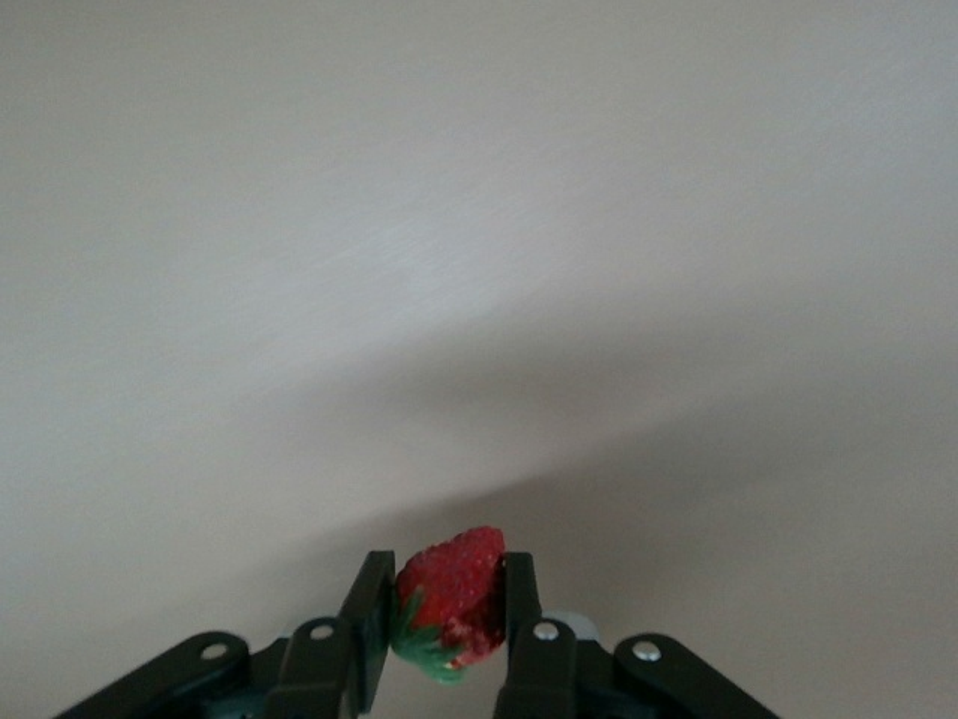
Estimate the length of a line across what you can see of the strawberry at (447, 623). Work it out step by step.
True size ≈ 3.4 cm
Opposite edges: (446, 682), (449, 540)
Apparent size = √((449 − 446)² + (682 − 540)²) = 142 px
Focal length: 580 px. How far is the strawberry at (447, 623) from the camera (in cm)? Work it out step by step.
Distance from the camera = focal length × true size ÷ apparent size = 580 × 3.4 ÷ 142 = 13.9 cm
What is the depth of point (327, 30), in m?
0.205
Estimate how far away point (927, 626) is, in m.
0.225
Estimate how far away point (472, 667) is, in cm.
22.5
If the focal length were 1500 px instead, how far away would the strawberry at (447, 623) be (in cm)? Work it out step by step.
Distance from the camera = focal length × true size ÷ apparent size = 1500 × 3.4 ÷ 142 = 35.9 cm
